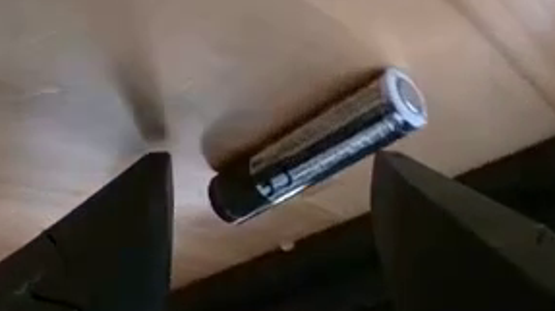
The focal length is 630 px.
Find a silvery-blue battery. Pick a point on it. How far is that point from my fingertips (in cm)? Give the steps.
Where the fingertips would meet: pixel (282, 180), depth ≈ 10.9 cm
Silvery-blue battery: pixel (376, 114), depth ≈ 10.2 cm
Ahead = object depth - fingertip depth = 10.2 - 10.9 = -0.7 cm
Right of the fingertips ≈ 1.5 cm
Down from the fingertips ≈ -1.2 cm
Straight-line distance = √(ahead² + right² + down²) = √((-0.7)² + 1.5² + (-1.2)²) = 2.0 cm
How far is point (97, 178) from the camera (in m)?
0.119
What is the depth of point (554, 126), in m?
0.136
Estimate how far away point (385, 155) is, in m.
0.105
